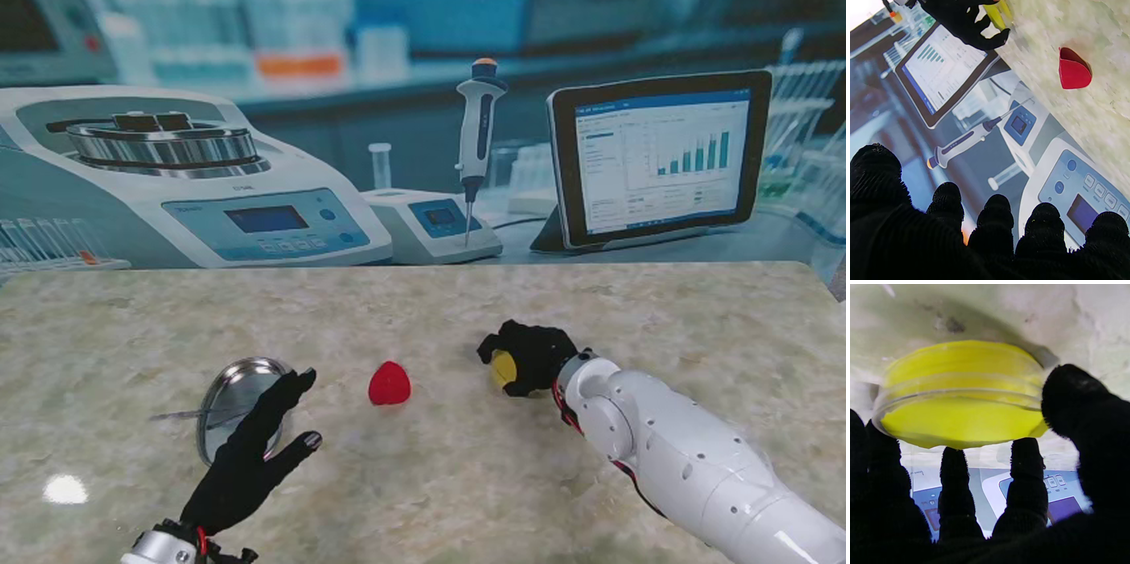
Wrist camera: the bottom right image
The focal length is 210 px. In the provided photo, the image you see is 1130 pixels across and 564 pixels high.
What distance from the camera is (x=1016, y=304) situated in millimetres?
66

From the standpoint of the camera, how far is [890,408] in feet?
0.275

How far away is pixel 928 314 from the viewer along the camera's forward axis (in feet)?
0.209

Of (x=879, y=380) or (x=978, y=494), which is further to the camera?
(x=978, y=494)

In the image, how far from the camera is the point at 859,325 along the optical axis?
63 mm

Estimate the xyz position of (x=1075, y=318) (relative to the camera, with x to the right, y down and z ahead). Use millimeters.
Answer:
(27, -35, 75)

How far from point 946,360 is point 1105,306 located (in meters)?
0.053

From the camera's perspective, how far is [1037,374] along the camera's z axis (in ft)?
0.293

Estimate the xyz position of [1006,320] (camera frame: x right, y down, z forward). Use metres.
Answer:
(0.005, -0.034, 0.071)

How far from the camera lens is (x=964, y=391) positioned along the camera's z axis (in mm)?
73

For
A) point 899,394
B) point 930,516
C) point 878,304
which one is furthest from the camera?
point 930,516

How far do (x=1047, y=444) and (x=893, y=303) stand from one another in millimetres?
232

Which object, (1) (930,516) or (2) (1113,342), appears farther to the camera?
(1) (930,516)

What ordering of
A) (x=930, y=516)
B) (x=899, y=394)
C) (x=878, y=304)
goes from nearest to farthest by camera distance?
1. (x=878, y=304)
2. (x=899, y=394)
3. (x=930, y=516)

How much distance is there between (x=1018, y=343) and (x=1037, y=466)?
7.8 cm

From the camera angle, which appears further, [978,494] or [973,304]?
[978,494]

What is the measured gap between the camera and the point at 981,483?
0.456 metres

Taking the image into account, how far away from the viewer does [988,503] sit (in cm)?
44.7

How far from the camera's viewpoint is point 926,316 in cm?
6.4

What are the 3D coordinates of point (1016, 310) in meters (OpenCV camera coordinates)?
(0.008, -0.035, 0.068)

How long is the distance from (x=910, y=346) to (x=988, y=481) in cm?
42.4

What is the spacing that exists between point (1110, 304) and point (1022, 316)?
0.026m

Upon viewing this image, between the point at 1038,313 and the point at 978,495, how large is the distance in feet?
1.365
